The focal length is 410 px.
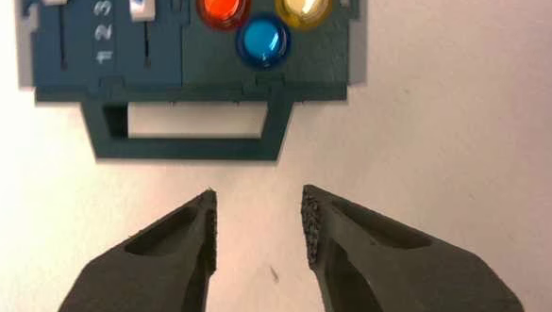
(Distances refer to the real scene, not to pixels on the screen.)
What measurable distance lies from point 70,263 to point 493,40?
39.1cm

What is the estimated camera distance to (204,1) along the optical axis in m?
0.227

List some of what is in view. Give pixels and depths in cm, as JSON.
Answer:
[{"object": "blue button", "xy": [262, 41], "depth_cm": 22.9}]

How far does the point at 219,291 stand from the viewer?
350 millimetres

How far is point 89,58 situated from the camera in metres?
0.240

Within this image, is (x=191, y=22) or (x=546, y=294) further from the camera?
(x=546, y=294)

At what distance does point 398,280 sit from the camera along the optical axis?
0.261 ft

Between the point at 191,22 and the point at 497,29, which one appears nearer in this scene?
the point at 191,22

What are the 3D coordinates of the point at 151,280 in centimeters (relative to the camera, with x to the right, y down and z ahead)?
(-2.4, 2.4, 7.7)

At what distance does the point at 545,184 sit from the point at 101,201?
13.94 inches

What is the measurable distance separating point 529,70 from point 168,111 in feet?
0.911

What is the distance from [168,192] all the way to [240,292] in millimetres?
104

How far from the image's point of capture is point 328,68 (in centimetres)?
23.9

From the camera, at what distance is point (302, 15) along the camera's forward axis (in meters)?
0.228

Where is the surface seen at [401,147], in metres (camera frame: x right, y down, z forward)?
(0.096, -0.007, 0.330)

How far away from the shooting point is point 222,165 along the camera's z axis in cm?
33.5

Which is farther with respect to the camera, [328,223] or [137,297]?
[328,223]

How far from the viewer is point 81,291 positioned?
7.2 cm
